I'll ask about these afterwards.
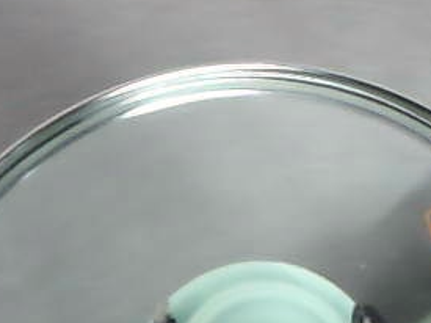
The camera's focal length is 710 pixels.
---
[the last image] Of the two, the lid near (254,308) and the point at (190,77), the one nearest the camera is the lid near (254,308).
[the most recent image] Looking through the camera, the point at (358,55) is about 0.472 m away.
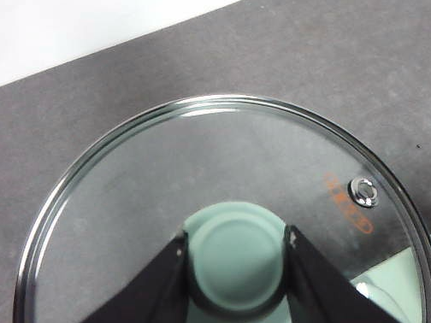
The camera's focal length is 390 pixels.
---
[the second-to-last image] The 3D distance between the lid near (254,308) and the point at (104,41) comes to 0.401 m.
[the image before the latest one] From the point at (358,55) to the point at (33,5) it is 0.226 m.
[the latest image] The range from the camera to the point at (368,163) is 0.171 m.
